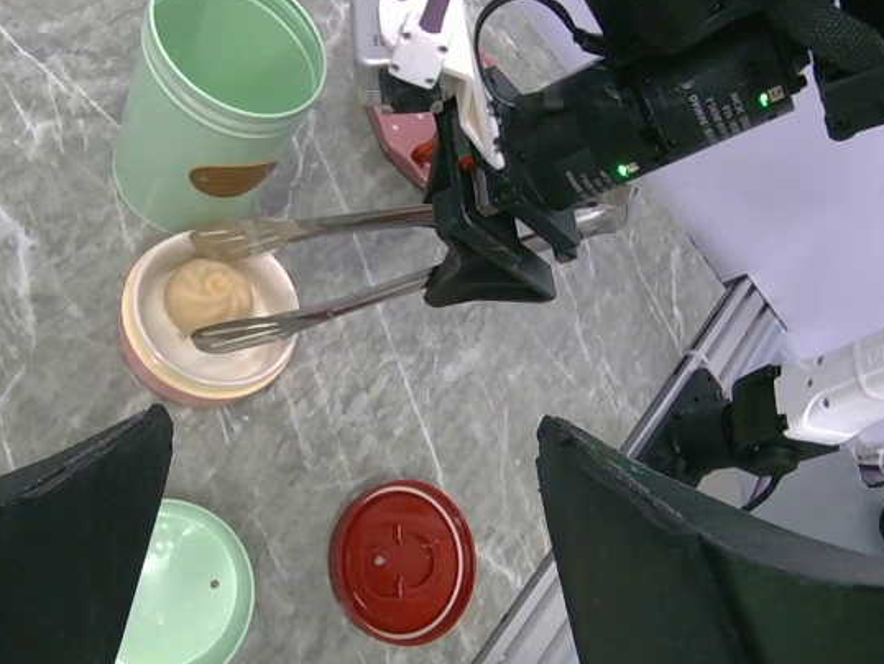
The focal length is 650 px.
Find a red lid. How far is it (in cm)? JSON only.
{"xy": [403, 544], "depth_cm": 48.4}
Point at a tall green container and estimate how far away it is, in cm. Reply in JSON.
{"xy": [227, 78], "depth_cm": 44.7}
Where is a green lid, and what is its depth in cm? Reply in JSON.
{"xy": [194, 595], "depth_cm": 39.3}
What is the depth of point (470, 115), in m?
0.27
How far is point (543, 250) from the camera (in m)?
0.34
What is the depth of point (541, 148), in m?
0.28
